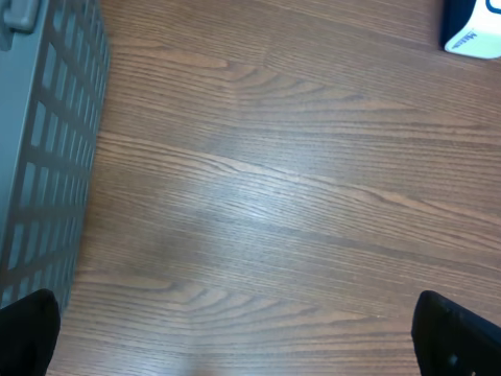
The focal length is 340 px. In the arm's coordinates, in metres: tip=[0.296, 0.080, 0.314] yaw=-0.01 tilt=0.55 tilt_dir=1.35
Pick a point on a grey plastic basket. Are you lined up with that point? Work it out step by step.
Grey plastic basket: at (1, 73)
Going straight down, the gripper lands at: (196, 236)
Error right in the picture ≈ -0.108 m
Error up in the picture ≈ 0.097 m
Picture right, in the arm's axes = (cos(yaw), sin(yaw)) = (cos(-0.01), sin(-0.01)) = (1.000, -0.010)
Picture up, in the arm's axes = (-sin(yaw), cos(yaw)) = (0.010, 1.000)
Move = error right · picture right + error up · picture up = -0.108 · (1.000, -0.010) + 0.097 · (0.010, 1.000) = (-0.107, 0.098) m
Goal = tip + move = (0.296, 0.080) + (-0.107, 0.098) = (0.189, 0.178) m
Distance to move = √((-0.107)² + 0.098²) = 0.145 m
Lined up (within 0.02 m)? 0.145 ≥ 0.02, so no
